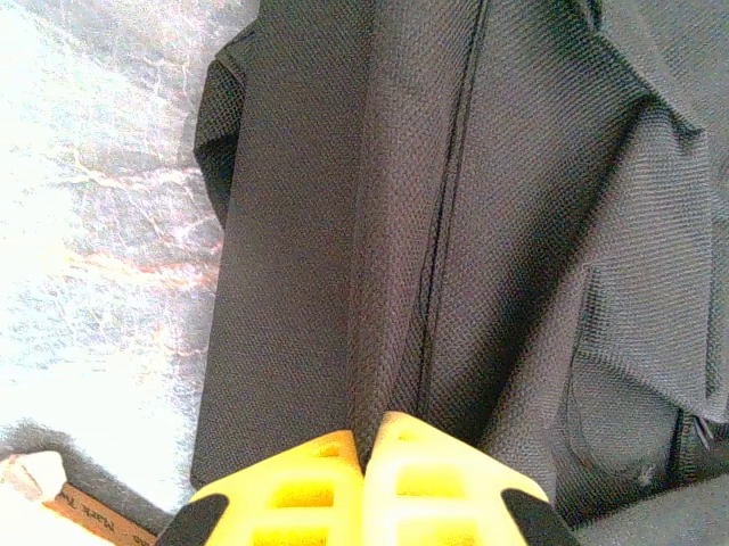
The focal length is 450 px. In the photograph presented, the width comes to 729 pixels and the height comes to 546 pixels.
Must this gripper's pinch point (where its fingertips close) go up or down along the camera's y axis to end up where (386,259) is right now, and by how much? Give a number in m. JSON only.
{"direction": "up", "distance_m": 0.037}

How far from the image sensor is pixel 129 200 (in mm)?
156

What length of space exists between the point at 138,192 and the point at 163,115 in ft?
0.094

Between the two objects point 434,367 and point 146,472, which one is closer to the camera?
point 434,367

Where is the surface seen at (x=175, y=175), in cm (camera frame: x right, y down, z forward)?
(-6.6, -3.6, 16.1)

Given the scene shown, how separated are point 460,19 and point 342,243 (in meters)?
0.057

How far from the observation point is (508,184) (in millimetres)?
108

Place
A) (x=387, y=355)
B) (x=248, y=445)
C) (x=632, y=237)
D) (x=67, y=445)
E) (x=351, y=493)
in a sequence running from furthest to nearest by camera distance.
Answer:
(x=67, y=445) → (x=248, y=445) → (x=632, y=237) → (x=387, y=355) → (x=351, y=493)

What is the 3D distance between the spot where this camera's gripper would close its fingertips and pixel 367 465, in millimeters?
23

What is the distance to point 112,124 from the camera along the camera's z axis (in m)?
0.149

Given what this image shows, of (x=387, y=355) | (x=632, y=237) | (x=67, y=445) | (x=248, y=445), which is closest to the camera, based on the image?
(x=387, y=355)

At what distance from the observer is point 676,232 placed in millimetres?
112

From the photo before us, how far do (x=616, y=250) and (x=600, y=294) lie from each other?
0.011 meters

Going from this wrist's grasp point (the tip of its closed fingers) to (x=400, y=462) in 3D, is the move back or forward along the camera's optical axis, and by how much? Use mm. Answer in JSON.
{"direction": "back", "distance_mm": 22}

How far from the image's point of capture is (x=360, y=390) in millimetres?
84

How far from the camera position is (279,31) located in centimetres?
11.9

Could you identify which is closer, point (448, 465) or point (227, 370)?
point (448, 465)

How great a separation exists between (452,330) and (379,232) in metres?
0.032

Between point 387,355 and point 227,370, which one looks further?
point 227,370

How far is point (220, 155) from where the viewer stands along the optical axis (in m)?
0.153

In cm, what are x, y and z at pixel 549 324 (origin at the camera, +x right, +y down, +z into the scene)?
(4.6, 1.2, 10.9)

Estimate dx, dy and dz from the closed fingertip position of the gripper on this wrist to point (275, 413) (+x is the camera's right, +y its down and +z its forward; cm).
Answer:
(-2.6, 0.7, 3.9)

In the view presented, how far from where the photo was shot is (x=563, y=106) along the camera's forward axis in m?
0.110

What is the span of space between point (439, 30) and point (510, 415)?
8.6 cm

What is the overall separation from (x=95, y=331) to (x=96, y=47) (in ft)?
0.313

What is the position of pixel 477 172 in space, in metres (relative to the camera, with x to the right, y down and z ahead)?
(0.027, -0.024, 0.103)

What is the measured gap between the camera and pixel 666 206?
11.1cm
